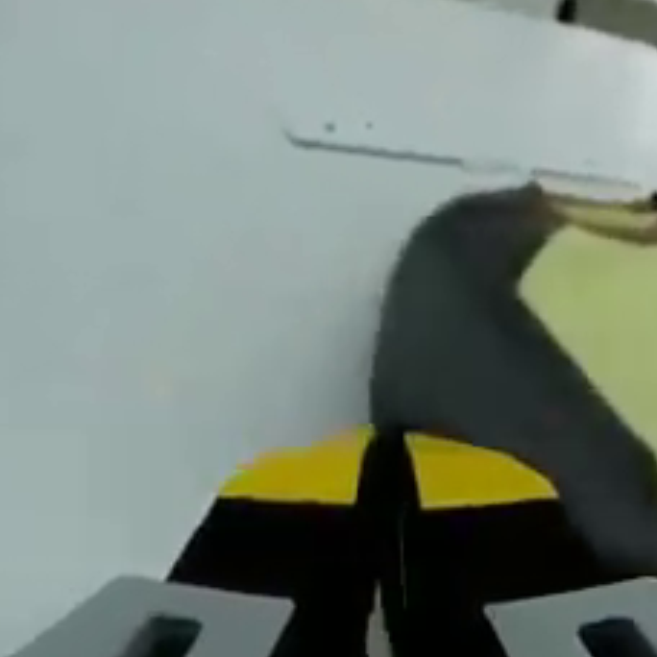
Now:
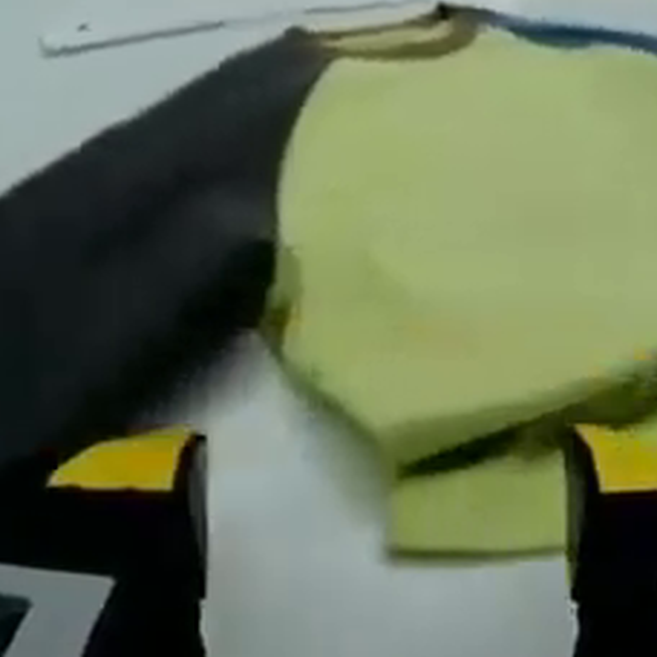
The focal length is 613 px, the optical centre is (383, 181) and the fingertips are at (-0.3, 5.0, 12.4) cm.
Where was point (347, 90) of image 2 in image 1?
[567, 256]
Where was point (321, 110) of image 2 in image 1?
[542, 270]
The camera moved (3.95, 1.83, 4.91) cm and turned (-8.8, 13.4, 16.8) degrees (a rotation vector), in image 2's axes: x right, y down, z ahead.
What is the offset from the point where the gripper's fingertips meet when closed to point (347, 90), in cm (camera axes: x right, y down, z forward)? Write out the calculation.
Same point in image 1: (567, 256)
Lens distortion: too large to triangulate
Depth by eye ≈ 32.0 cm
Right of the camera = (x - centre x) × depth / focal length = (347 - 383) × 32.0 / 613 = -1.9 cm
Down from the camera = (y - centre y) × depth / focal length = (90 - 181) × 32.0 / 613 = -4.8 cm
Offset = (right, down, depth) - fingertips = (-1.9, -4.8, 32.0) - (-0.3, 5.0, 12.4) = (-1.6, -9.8, 19.6) cm
Between the fingers? no
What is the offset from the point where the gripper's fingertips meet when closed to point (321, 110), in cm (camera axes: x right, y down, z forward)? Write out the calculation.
Same point in image 1: (542, 270)
Lens distortion: too large to triangulate
Depth by eye ≈ 30.0 cm
Right of the camera = (x - centre x) × depth / focal length = (321 - 383) × 30.0 / 613 = -3.0 cm
Down from the camera = (y - centre y) × depth / focal length = (110 - 181) × 30.0 / 613 = -3.5 cm
Offset = (right, down, depth) - fingertips = (-3.0, -3.5, 30.0) - (-0.3, 5.0, 12.4) = (-2.7, -8.5, 17.6) cm
Between the fingers? no
